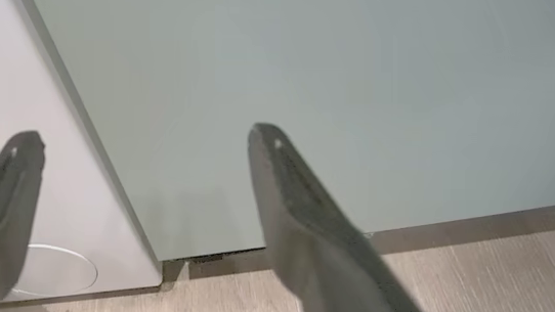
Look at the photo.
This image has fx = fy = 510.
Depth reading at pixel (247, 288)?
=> approx. 22.2 inches
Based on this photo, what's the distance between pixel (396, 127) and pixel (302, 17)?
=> approx. 5.1 inches
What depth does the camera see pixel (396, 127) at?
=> approx. 15.6 inches
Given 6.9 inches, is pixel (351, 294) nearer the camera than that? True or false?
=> true
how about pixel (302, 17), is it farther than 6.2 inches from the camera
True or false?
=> true
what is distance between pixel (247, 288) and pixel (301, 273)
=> approx. 19.5 inches
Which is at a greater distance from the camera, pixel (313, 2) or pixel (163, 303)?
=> pixel (163, 303)
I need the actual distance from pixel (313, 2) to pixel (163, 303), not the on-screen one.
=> approx. 15.2 inches
